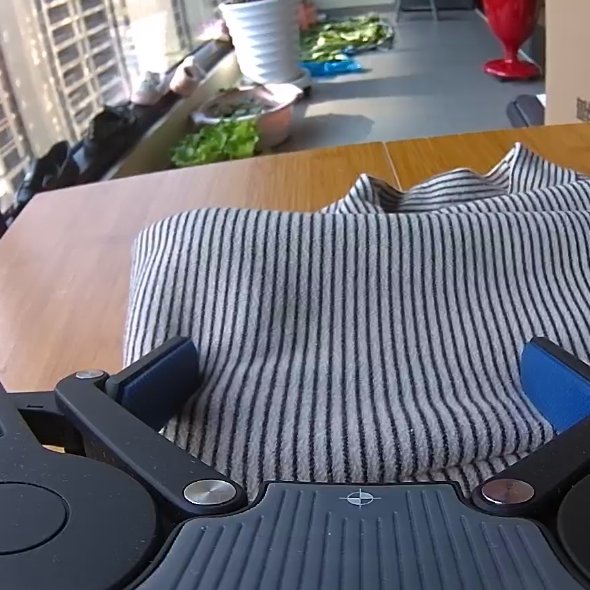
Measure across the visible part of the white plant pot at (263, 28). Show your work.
Actual size ≈ 25.3 cm
Edges: (232, 42), (299, 38)
Size in pixels = √((299 - 232)² + (42 - 38)²) = 67 px
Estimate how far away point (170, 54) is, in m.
1.99
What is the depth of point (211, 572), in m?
0.04
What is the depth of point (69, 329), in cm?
20.2
